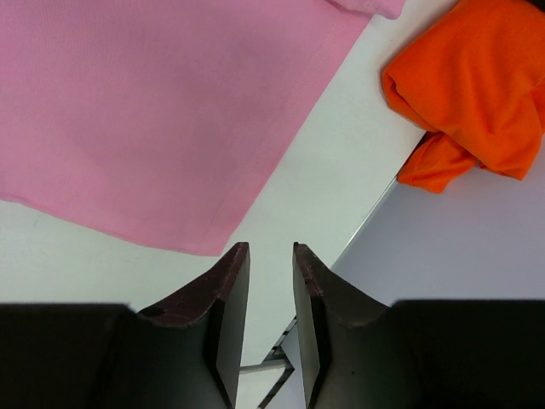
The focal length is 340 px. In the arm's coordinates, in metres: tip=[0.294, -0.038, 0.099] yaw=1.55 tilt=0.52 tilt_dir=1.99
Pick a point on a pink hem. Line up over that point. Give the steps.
Pink hem: at (177, 246)
Spot straight below the gripper: (203, 157)
Offset right in the image: about -0.030 m
Offset up in the image: about -0.064 m
Image right, in the arm's axes = (cos(yaw), sin(yaw)) = (cos(1.55), sin(1.55)) = (0.021, 1.000)
Image up, in the arm's axes = (-sin(yaw), cos(yaw)) = (-1.000, 0.021)
Move = offset right * image right + offset up * image up = -0.030 * (0.021, 1.000) + (-0.064) * (-1.000, 0.021) = (0.063, -0.031) m
Goal = tip + move = (0.294, -0.038) + (0.063, -0.031) = (0.357, -0.069) m
Length of the move = sqrt(0.063^2 + (-0.031)^2) = 0.070 m
Lined up to begin with (within 0.02 m)? 0.070 >= 0.02, so no
